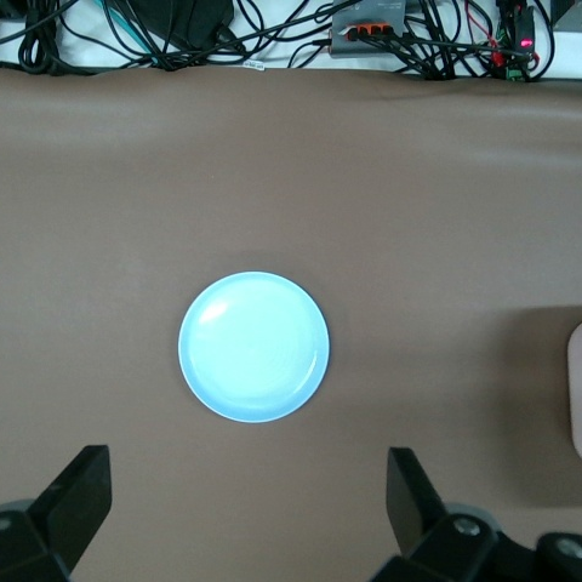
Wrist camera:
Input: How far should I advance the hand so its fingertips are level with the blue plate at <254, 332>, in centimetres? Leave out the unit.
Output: 43.1
